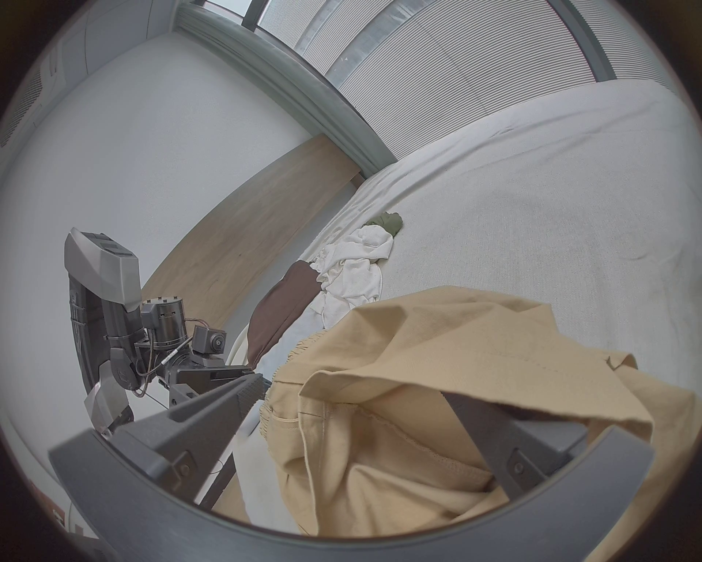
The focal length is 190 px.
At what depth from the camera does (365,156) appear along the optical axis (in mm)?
1109

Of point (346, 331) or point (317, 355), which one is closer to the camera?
point (317, 355)

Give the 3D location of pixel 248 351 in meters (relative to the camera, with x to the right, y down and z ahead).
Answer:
(-0.284, 0.195, 0.470)

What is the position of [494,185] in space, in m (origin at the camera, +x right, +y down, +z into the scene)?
(0.248, -0.165, 0.256)

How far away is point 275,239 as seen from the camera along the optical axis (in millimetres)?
893

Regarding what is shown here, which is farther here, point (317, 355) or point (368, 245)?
point (368, 245)

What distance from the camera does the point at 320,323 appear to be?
0.347 metres

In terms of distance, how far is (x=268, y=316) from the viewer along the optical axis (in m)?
0.474

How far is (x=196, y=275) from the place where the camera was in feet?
2.255

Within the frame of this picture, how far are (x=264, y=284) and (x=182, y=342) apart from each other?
721mm

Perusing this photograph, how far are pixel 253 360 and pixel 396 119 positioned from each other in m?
1.361

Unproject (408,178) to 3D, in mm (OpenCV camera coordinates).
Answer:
(209, -374, 618)

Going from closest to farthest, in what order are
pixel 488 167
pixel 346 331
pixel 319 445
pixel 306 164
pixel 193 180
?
pixel 319 445 < pixel 346 331 < pixel 488 167 < pixel 193 180 < pixel 306 164

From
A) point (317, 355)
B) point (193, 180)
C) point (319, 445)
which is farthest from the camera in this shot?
point (193, 180)

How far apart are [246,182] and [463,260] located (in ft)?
3.386

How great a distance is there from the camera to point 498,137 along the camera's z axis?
346mm

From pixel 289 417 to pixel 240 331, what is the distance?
0.829 meters

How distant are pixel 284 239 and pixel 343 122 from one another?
0.812 metres

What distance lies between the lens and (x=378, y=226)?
0.401 m

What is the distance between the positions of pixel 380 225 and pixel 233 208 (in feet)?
2.541

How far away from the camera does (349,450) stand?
0.103m

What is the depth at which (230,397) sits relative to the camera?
0.061 metres

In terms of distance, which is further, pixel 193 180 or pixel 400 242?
pixel 193 180
